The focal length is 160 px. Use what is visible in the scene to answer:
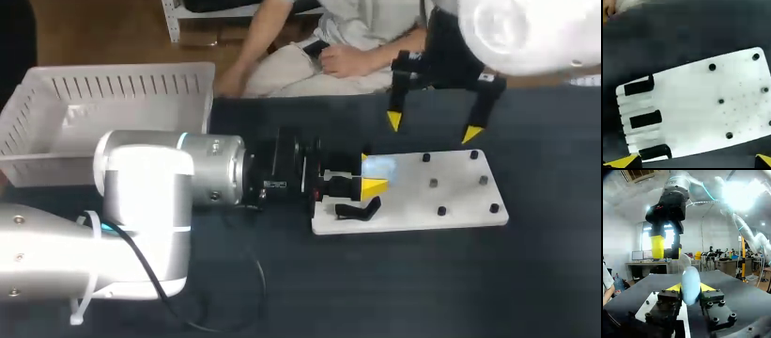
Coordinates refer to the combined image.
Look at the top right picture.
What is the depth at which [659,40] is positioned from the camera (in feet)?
1.003

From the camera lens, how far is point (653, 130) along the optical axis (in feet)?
0.902

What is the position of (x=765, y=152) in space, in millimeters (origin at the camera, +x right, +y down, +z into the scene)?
(142, 122, 237)

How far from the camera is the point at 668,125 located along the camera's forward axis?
0.271 m

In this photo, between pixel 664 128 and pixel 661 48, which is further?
pixel 661 48

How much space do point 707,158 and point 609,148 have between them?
0.216 m

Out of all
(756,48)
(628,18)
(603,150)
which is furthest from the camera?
(628,18)

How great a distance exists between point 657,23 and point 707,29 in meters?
0.107

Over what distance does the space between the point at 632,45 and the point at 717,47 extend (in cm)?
17.7

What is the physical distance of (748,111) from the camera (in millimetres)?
248

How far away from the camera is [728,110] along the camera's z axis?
0.255 metres

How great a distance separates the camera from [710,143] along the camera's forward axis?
0.253 metres

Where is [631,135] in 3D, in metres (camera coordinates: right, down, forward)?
(-0.113, 0.098, 0.282)

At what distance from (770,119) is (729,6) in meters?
0.238

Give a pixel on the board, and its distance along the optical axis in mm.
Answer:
(712,105), 261 mm

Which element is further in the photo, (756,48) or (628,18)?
(628,18)

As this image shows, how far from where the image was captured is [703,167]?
0.834 feet

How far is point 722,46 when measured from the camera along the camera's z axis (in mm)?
279
